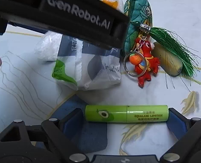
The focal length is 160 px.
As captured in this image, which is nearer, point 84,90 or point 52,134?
point 52,134

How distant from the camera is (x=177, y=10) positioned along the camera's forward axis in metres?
0.273

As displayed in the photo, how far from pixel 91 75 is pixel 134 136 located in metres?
0.073

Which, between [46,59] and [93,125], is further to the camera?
[46,59]

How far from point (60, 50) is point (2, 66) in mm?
147

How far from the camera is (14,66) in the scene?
0.228 m

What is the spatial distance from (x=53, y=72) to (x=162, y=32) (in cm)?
12.9

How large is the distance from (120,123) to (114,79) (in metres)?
0.047

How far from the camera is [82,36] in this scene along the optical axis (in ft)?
0.222

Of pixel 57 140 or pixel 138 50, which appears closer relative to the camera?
pixel 57 140

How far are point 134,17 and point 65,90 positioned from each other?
119mm

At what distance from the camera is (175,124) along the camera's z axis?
0.360 feet

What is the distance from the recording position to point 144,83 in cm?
18.2

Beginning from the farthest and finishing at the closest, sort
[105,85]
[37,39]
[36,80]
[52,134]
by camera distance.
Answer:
[37,39] > [36,80] > [105,85] > [52,134]

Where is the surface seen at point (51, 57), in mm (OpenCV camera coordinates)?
(-68, -31, 211)

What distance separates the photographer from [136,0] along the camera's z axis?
0.166 meters

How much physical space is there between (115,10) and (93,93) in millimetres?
123

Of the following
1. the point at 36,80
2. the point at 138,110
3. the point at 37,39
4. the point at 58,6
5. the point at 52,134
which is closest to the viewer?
the point at 58,6

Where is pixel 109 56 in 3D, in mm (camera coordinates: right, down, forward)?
(10, -27, 173)

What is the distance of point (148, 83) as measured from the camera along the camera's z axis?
0.180m

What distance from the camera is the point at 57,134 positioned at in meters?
0.079

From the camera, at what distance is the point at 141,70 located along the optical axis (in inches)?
6.80

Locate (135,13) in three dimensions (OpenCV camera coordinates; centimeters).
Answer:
(3.9, -8.0, 17.1)
